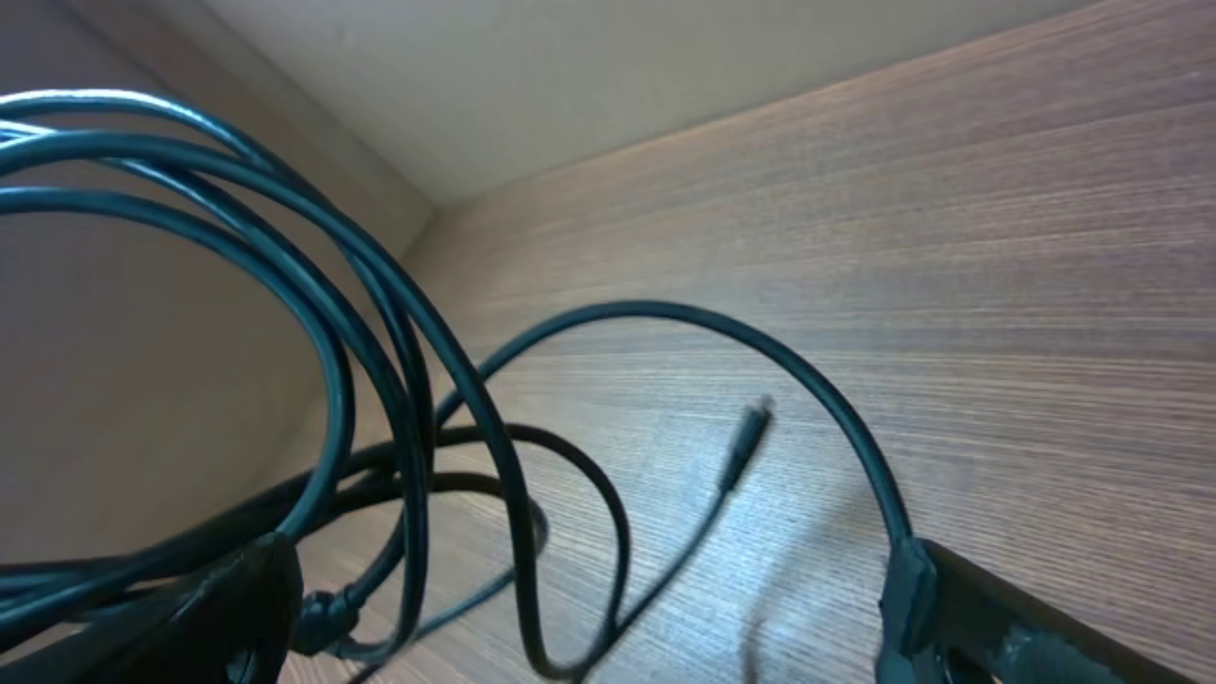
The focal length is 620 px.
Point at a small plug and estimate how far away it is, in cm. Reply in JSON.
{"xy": [757, 417], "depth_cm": 32.7}
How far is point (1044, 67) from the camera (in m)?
0.34
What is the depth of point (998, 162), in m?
0.32
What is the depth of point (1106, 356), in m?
0.24
